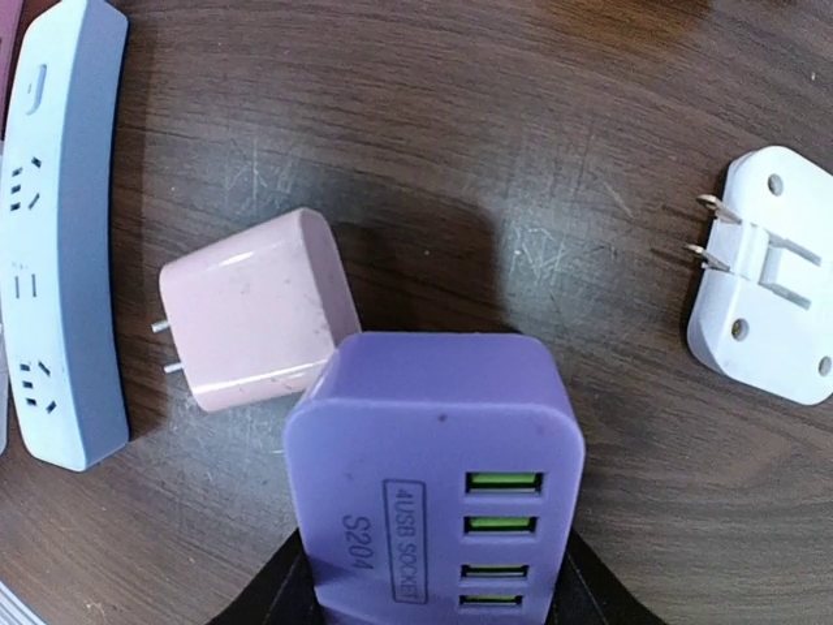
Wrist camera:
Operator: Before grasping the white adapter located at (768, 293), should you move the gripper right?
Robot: yes
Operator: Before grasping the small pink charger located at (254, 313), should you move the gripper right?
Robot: no
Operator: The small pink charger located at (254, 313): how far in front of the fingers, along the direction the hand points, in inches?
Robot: 1 inch
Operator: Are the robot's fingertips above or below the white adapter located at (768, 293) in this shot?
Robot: below
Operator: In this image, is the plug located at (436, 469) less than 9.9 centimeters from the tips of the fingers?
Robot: yes
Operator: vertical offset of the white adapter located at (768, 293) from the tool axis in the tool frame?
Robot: up 5.5 centimeters
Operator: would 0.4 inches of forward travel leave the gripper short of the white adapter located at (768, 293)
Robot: yes
